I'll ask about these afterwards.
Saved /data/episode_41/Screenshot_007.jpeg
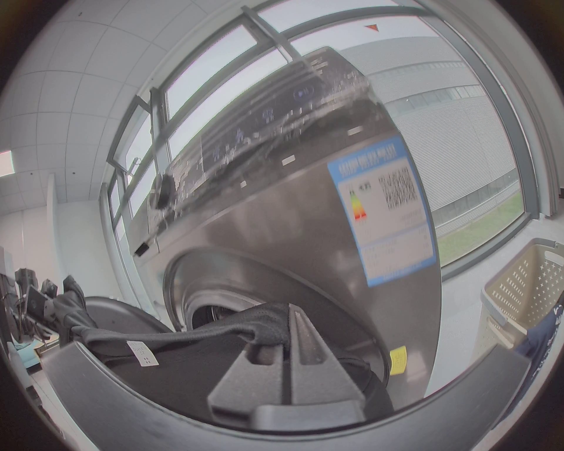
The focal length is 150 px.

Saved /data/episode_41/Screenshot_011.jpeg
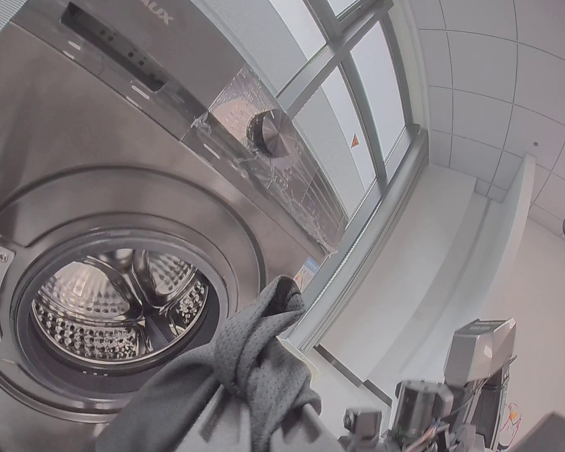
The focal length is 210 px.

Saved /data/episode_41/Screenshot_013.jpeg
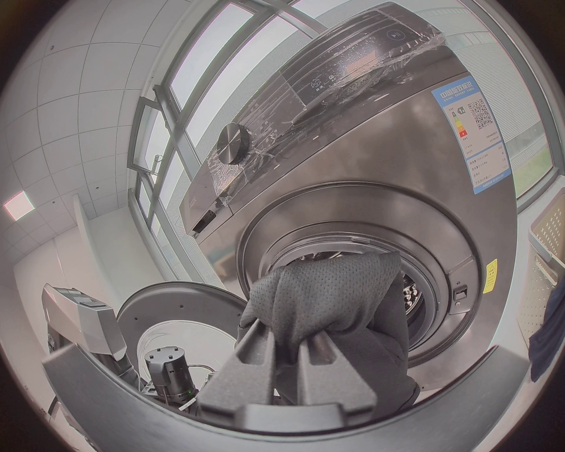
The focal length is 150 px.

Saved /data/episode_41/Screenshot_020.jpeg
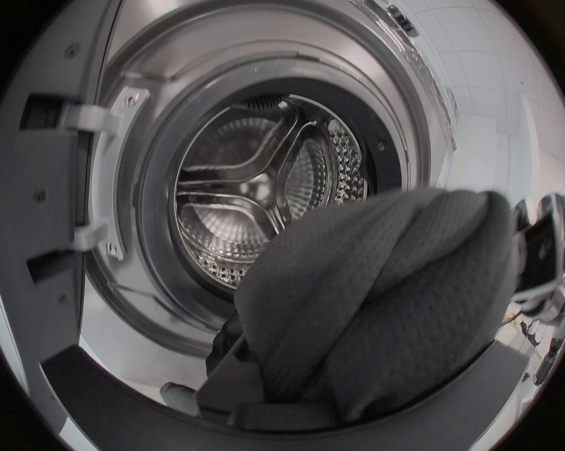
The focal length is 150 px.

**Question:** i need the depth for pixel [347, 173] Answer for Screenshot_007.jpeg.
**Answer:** approx. 11.2 centimetres

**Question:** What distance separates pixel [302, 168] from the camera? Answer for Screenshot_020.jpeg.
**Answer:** approx. 43.2 centimetres

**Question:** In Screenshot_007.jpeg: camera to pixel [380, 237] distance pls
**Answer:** approx. 11.0 centimetres

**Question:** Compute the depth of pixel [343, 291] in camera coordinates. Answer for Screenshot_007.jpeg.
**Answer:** approx. 12.9 centimetres

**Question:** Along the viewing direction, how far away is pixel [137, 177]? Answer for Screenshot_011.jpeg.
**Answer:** approx. 17.9 centimetres

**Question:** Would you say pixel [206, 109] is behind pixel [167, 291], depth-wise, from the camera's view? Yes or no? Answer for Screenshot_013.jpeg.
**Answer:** yes

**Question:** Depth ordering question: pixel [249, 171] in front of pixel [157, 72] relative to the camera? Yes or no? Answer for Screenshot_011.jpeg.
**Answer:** no

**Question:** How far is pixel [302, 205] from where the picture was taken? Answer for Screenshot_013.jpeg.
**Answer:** approx. 19.7 centimetres

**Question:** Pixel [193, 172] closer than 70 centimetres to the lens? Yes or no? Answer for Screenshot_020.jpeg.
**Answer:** yes

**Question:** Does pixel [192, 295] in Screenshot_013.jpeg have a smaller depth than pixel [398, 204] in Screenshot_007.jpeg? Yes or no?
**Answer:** no

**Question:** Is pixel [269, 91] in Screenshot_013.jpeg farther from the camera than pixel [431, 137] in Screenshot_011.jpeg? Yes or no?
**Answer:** no

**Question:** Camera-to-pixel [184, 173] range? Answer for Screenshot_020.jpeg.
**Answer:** approx. 32.5 centimetres

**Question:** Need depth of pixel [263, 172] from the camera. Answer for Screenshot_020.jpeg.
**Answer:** approx. 37.4 centimetres

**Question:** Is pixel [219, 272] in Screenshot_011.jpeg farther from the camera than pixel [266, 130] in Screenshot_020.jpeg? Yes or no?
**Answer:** no

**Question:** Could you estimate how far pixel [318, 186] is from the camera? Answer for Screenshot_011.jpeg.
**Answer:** approx. 35.9 centimetres

